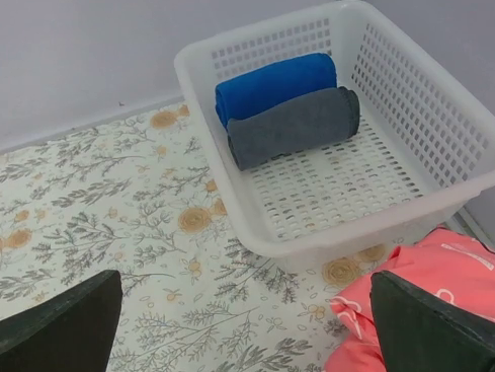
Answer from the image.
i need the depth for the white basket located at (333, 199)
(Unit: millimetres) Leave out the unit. 508
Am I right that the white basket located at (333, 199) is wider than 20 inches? No
